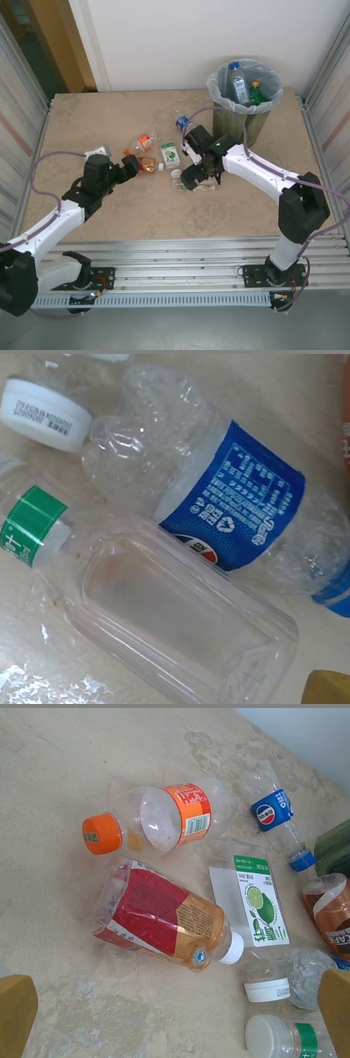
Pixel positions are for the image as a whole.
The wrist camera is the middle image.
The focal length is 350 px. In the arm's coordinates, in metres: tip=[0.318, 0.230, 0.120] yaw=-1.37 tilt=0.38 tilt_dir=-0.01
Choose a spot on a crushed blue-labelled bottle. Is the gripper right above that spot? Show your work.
Crushed blue-labelled bottle: pixel (226, 502)
Where the gripper would land: (120, 633)
Gap right in the image ~ 0.041 m
Gap up in the image ~ 0.053 m
Image right, in the arm's axes = (cos(yaw), sin(yaw)) = (cos(-1.37), sin(-1.37)) = (0.199, -0.980)
Image up, in the arm's axes = (-sin(yaw), cos(yaw)) = (0.980, 0.199)
Move = gap right * image right + gap up * image up = 0.041 * (0.199, -0.980) + 0.053 * (0.980, 0.199) = (0.060, -0.030) m
Target = tip + move = (0.318, 0.230) + (0.060, -0.030) = (0.378, 0.200) m
Length of the move = sqrt(0.060**2 + (-0.030)**2) = 0.067 m
Lined up (within 0.02 m)? 0.067 >= 0.02, so no
